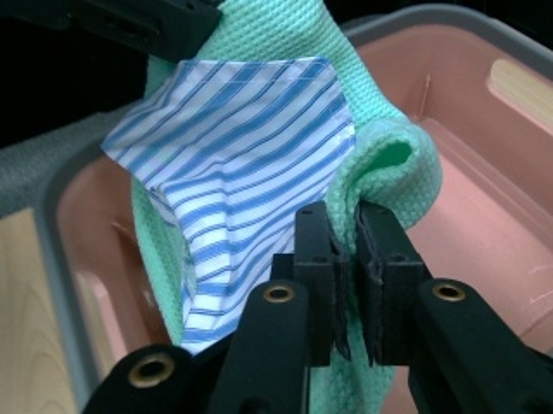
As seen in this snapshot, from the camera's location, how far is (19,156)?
1317mm

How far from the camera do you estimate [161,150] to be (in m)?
0.153

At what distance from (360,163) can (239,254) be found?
0.057 meters

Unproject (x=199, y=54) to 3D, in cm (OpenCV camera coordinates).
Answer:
(-2.4, -4.9, 12.3)

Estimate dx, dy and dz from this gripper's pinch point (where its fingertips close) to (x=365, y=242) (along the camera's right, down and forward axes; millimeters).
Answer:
(1, 2, -28)

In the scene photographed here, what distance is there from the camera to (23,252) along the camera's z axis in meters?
0.276

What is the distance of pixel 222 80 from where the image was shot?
0.428 feet

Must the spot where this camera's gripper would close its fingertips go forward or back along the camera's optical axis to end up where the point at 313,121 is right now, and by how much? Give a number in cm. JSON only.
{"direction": "forward", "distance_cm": 2.3}

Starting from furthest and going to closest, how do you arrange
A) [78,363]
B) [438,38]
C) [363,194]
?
[438,38] > [78,363] > [363,194]

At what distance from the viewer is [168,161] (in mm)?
152

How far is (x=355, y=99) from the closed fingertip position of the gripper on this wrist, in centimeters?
5.3

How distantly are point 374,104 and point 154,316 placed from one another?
17.4cm

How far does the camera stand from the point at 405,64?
0.853ft

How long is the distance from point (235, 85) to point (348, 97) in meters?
0.041

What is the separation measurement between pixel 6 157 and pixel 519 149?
151.8 cm

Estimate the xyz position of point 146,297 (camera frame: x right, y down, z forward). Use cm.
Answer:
(-7.8, 5.5, 23.5)

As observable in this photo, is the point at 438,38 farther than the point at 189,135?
Yes

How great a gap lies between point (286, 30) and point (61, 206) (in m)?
0.134

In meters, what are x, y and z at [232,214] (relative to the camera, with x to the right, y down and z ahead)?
(-0.016, 0.003, 0.139)

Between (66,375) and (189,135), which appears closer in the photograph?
(189,135)

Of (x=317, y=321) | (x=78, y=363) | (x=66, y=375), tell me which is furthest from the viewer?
(x=66, y=375)

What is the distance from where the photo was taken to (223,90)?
5.26 inches

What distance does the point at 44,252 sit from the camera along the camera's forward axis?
0.535 ft

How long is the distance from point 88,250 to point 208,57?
0.126 metres

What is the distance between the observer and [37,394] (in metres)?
0.219

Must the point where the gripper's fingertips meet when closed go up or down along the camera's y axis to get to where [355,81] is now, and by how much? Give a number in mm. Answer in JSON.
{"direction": "up", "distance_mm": 54}

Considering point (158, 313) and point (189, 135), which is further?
point (158, 313)
